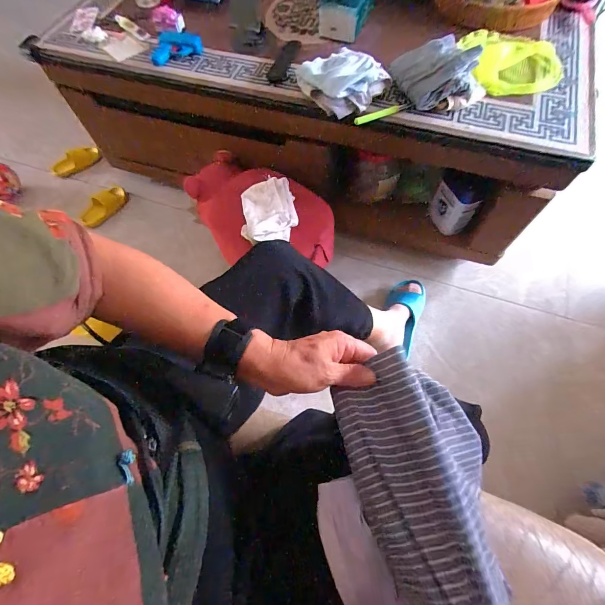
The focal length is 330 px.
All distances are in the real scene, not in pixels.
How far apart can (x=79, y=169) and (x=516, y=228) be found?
4.615 feet

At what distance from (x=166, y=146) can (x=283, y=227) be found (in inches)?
19.31

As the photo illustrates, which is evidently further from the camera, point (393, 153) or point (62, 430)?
point (393, 153)

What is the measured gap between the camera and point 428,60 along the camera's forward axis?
627 mm

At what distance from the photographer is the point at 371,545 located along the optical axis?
0.305 m

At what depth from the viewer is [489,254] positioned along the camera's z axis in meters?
0.858

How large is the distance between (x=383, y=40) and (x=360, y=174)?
17.52 inches

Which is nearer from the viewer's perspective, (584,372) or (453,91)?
(453,91)

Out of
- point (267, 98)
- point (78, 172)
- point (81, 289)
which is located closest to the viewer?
point (81, 289)

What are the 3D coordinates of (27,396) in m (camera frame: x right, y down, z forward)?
(-0.159, 0.054, 0.189)

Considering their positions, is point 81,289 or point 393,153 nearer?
point 81,289

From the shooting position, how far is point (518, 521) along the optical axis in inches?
15.90

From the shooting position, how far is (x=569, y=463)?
2.309ft

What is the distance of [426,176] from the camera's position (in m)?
0.792

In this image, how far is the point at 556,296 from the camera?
3.000 feet

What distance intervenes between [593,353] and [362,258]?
64.0 centimetres

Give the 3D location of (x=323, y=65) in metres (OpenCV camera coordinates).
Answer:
(0.043, -0.482, 0.665)

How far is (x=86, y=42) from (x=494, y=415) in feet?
4.405

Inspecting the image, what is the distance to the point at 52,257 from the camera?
0.254 meters

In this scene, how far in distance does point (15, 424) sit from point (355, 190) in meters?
0.861

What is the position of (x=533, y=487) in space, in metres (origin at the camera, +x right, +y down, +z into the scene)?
(0.488, 0.390, 0.692)

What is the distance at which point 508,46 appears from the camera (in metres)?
0.732

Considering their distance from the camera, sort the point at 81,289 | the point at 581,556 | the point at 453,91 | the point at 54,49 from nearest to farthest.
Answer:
1. the point at 81,289
2. the point at 581,556
3. the point at 453,91
4. the point at 54,49
